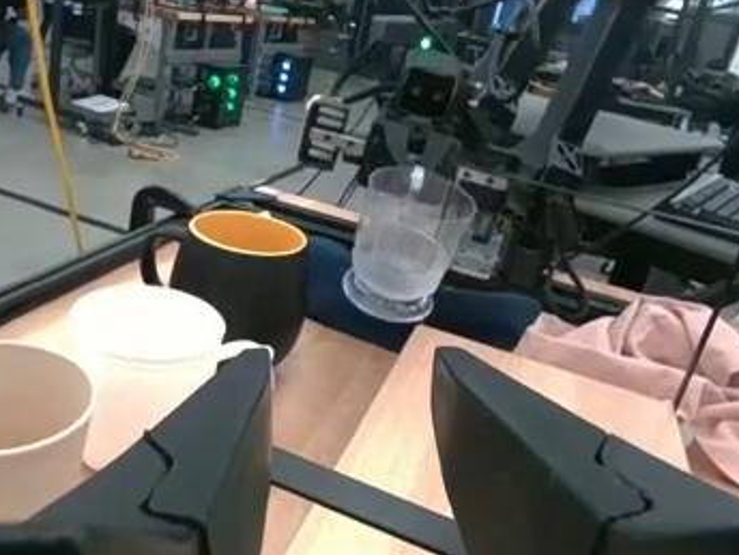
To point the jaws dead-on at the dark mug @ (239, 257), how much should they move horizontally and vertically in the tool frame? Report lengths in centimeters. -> 5 to the left, then 11 down
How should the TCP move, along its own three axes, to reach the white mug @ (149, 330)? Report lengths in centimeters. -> 9 to the left, then 12 down, then 26 forward
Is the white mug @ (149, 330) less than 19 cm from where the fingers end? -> no
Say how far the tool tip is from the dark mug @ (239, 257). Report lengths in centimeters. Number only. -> 38
